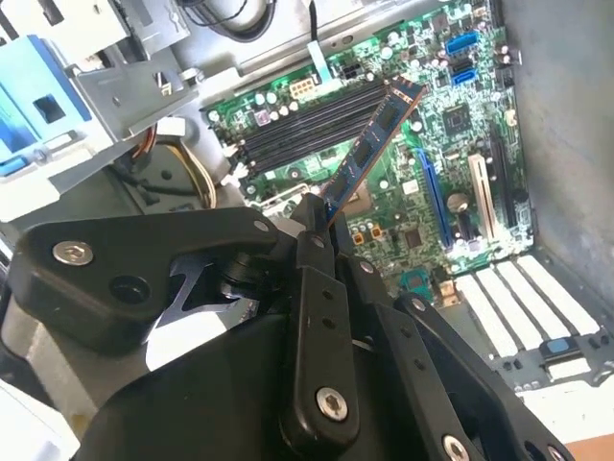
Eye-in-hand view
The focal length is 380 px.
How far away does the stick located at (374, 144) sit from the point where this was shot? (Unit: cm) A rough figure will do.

Around 14 centimetres.

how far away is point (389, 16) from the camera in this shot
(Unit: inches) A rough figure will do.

About 12 inches from the camera.

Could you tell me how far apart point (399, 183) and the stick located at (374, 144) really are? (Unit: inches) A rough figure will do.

9 inches

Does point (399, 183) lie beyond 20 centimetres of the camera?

Yes.

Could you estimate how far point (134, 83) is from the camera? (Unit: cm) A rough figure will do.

The depth is 23 centimetres.

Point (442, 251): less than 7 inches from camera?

No.

